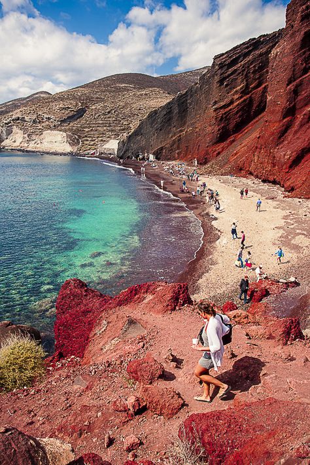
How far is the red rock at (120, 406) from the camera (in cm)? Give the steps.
Edges: (111, 406), (127, 406)
Physical span: about 28.6 cm
Apparent span = 127 - 111 = 16 px
Focal length: about 300 px
Depth = focal length * physical span / apparent span = 300 * 28.6 / 16 = 536.2 cm
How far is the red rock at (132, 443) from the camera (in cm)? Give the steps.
Edges: (123, 443), (141, 443)
Physical span: about 28.4 cm
Apparent span = 141 - 123 = 18 px
Depth = focal length * physical span / apparent span = 300 * 28.4 / 18 = 473.3 cm
